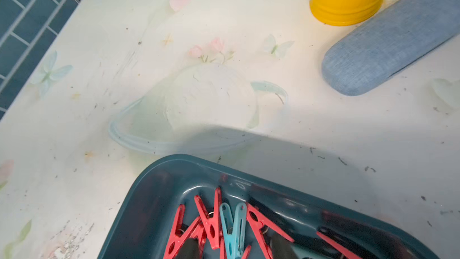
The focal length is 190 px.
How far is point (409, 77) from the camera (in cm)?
21.3
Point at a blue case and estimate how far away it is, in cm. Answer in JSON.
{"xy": [440, 9], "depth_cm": 19.3}
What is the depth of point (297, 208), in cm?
18.7
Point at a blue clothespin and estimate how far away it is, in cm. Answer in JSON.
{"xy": [234, 225], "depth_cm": 19.2}
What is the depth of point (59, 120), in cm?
35.5
